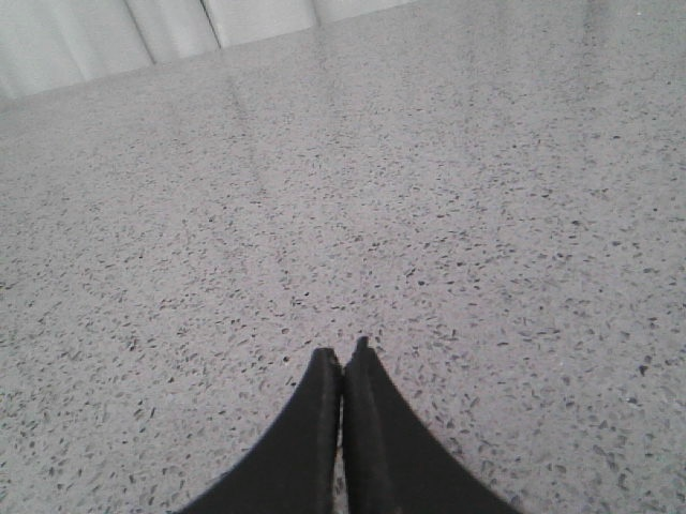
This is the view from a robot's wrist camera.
Input: Please report the distance between the lens and pixel <475, 425>. Use centimeters. Tell me briefly.
Output: Maybe 15cm.
Input: which of pixel <541, 408> and pixel <130, 189> does the camera see from farther away
Answer in a sentence.
Output: My answer is pixel <130, 189>.
Input: Quick one: how much further out is pixel <266, 136> than pixel <657, 108> (centimeters)? Tell me briefly.
Output: Estimated 8cm.
